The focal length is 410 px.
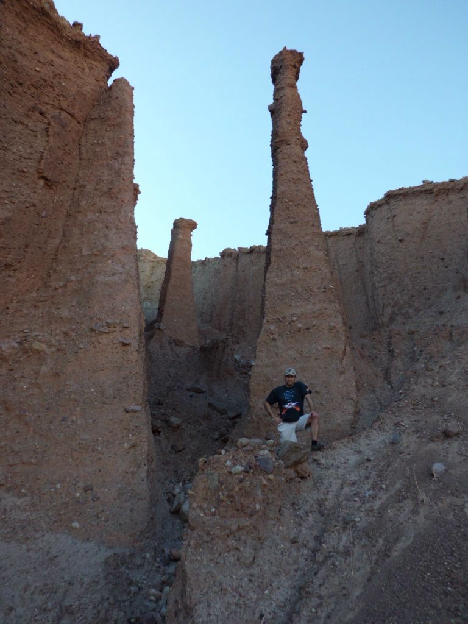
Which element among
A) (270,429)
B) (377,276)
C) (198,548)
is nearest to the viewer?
(198,548)

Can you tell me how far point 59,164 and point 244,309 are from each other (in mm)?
13320

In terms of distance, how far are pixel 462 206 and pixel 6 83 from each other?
11.7 metres

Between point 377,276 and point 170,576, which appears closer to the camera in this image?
point 170,576

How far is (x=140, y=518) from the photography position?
479 centimetres

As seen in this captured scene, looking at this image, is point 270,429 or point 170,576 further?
point 270,429

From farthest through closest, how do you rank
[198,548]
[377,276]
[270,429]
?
[377,276]
[270,429]
[198,548]

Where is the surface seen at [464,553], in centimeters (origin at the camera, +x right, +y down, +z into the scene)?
(171, 179, 302)

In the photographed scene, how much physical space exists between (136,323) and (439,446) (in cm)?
421

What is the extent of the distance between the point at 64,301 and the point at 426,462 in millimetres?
5044

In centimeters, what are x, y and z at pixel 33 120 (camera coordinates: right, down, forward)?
(-321, -306, 653)

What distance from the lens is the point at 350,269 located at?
1661 centimetres

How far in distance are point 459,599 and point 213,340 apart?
35.0 ft

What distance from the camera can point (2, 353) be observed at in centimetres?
523

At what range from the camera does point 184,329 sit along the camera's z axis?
1565cm

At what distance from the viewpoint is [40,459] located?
15.6 feet

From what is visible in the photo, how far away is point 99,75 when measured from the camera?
7.84 m

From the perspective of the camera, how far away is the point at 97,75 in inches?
308

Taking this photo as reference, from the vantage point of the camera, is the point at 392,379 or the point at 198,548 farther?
the point at 392,379

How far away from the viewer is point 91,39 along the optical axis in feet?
24.9

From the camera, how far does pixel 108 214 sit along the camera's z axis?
6.55m

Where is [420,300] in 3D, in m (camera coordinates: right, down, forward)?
(4.82, -0.29, 10.51)

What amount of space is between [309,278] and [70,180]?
4538 millimetres
